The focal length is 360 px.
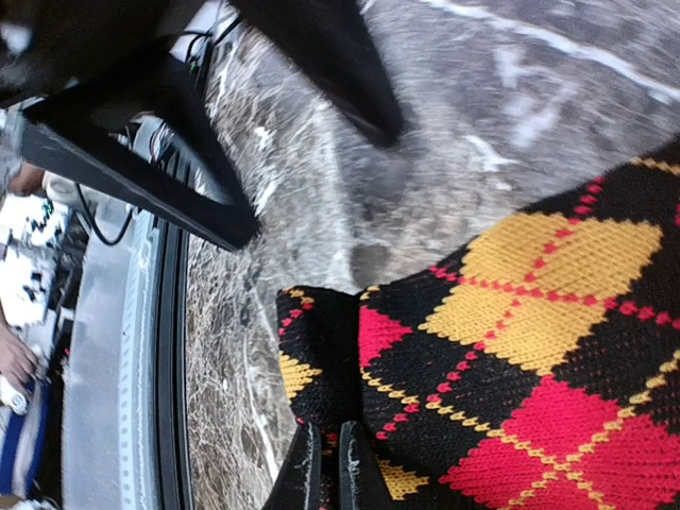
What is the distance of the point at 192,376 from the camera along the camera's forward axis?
175mm

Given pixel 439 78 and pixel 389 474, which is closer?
pixel 389 474

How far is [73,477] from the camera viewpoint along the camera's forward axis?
1.166 feet

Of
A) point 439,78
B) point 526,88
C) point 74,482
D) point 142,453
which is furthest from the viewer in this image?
point 74,482

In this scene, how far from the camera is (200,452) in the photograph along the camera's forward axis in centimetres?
15.2

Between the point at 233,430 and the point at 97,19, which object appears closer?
the point at 97,19

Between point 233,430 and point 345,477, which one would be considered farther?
point 233,430

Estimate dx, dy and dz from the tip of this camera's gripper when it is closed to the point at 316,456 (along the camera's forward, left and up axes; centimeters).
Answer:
(-1.8, 0.4, 0.6)

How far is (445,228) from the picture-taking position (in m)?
0.10

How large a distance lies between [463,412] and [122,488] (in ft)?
0.90

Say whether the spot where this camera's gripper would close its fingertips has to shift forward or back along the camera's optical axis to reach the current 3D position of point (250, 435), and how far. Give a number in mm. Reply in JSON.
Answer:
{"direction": "forward", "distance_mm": 37}

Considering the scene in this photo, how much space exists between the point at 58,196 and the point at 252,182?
547 mm

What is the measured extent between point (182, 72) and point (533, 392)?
13.8cm

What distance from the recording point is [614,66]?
0.07m

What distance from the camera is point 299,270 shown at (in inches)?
5.49

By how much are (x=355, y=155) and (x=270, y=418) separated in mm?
105

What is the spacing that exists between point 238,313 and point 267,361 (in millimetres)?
33

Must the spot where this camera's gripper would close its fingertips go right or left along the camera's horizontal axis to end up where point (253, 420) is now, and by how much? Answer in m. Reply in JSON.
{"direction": "left", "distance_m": 0.031}

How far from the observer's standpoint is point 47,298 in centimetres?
250.7

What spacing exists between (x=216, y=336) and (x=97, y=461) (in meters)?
0.26

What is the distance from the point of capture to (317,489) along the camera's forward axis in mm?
66

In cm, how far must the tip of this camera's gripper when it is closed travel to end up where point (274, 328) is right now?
5.6

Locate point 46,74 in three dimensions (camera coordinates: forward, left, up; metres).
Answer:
(0.064, 0.071, 0.046)

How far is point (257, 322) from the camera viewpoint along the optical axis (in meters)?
0.15

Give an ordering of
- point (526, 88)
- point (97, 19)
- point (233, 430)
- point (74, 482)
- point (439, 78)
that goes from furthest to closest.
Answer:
point (74, 482), point (233, 430), point (439, 78), point (526, 88), point (97, 19)

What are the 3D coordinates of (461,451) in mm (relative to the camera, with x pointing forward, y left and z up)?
(69, -29, -43)

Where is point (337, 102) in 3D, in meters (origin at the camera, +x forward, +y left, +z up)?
(0.062, -0.001, 0.028)
